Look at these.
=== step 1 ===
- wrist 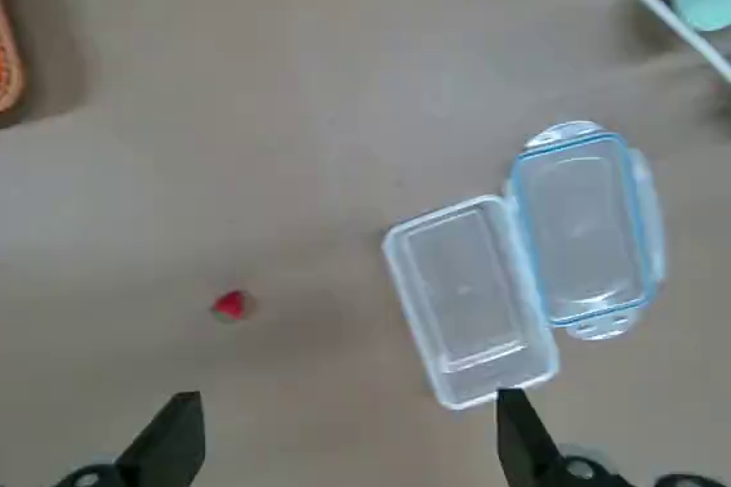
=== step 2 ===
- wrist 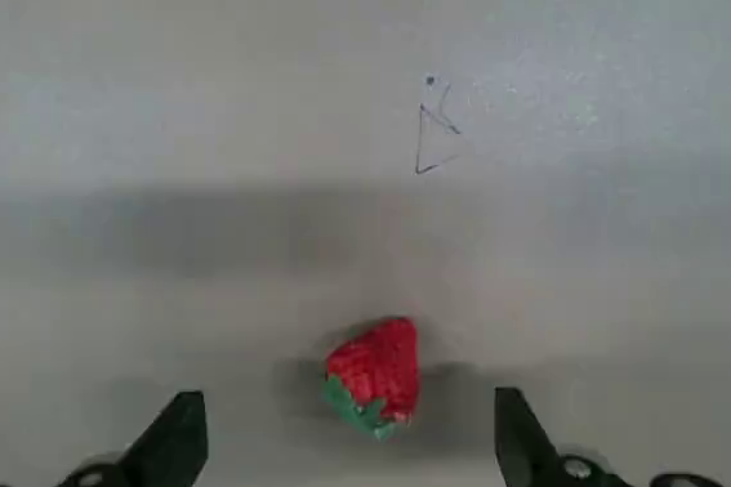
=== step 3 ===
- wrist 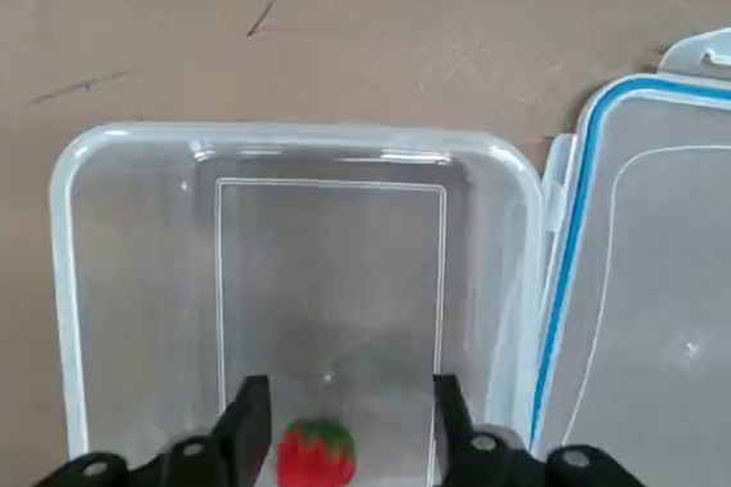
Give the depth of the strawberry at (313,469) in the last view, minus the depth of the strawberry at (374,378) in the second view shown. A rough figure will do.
3 centimeters.
